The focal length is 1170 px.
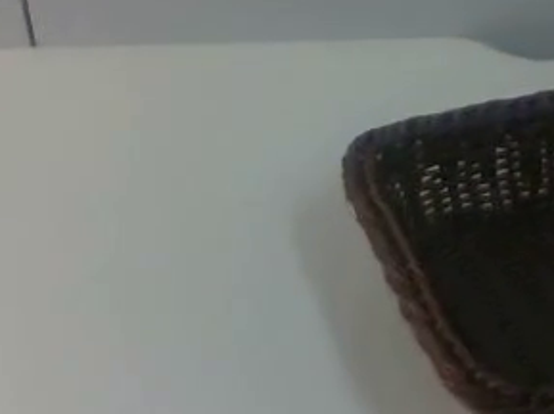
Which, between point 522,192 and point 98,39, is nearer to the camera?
point 522,192

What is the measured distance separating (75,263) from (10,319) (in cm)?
4.6

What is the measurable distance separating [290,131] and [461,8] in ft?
0.483

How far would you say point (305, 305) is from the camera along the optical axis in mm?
589

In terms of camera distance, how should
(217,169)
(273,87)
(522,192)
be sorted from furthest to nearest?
(273,87) → (217,169) → (522,192)

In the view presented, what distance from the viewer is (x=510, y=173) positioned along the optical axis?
1.980ft

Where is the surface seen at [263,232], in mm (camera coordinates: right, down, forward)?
(-7, 14, 629)

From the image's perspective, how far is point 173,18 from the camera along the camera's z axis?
2.430 feet

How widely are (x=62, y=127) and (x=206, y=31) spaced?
114 mm

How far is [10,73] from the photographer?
0.733 meters

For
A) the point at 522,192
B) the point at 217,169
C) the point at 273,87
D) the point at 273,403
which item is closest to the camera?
the point at 273,403

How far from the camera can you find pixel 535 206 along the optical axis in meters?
0.614

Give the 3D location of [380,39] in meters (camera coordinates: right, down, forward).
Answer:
(0.066, -0.107, 0.758)

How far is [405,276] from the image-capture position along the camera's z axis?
1.661ft

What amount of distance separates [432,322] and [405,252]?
0.043 metres

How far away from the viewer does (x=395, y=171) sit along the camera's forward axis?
58.2cm

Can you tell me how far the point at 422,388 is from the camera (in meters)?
0.548

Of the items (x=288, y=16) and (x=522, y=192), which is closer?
(x=522, y=192)

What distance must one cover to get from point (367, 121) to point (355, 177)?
0.483ft

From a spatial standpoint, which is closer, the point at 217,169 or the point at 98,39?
the point at 217,169

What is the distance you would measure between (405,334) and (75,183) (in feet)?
0.677

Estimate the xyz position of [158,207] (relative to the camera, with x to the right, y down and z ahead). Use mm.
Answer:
(-63, 1, 644)

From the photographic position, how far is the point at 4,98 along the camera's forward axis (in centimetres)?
71.5
